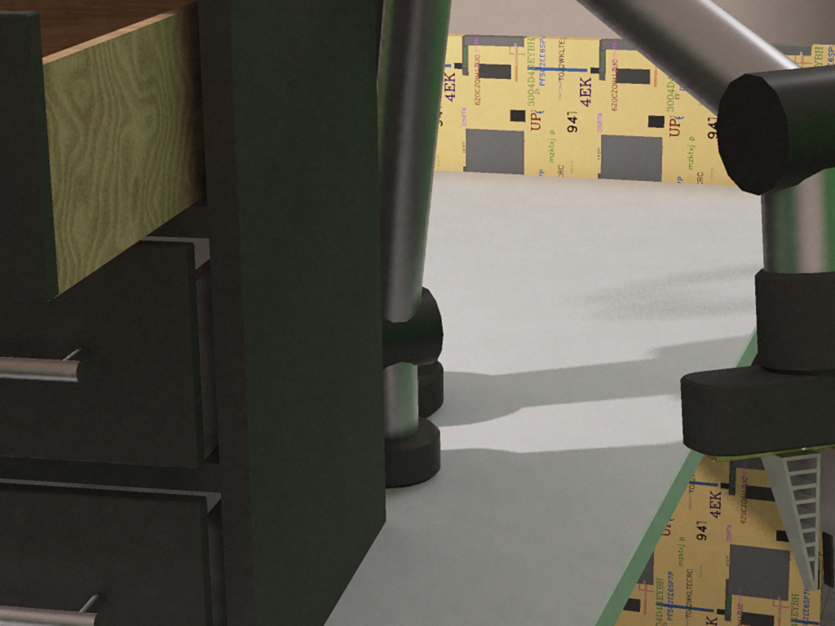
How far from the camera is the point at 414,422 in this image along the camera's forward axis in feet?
4.66

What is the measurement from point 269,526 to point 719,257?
1098 mm

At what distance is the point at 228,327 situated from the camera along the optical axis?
99.1 cm

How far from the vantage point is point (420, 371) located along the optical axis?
5.145 ft

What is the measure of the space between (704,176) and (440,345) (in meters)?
1.09

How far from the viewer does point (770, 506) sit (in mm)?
2505

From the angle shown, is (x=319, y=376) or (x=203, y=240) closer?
(x=319, y=376)

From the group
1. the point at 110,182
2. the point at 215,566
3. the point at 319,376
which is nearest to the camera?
the point at 110,182

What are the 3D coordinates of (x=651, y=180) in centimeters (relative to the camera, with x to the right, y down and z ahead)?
(30.1, -17.1, 243.7)

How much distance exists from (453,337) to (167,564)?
2.575 ft

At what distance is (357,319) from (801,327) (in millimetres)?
383

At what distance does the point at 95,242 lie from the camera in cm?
85.4

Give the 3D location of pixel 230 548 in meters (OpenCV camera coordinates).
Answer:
(-0.102, 0.128, 1.027)

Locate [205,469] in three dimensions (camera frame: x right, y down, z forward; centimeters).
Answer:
(-11.4, 8.5, 101.8)

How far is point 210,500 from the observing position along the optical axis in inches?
52.72

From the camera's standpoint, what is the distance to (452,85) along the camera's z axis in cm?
248.7

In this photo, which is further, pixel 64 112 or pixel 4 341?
pixel 4 341

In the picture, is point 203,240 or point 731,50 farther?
point 203,240

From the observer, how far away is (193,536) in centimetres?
101.7

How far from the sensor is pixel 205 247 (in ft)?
4.30

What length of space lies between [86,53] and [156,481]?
281 mm

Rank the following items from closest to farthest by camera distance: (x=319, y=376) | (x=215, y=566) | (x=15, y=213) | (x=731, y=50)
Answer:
1. (x=15, y=213)
2. (x=731, y=50)
3. (x=215, y=566)
4. (x=319, y=376)

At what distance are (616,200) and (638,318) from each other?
1.716 ft
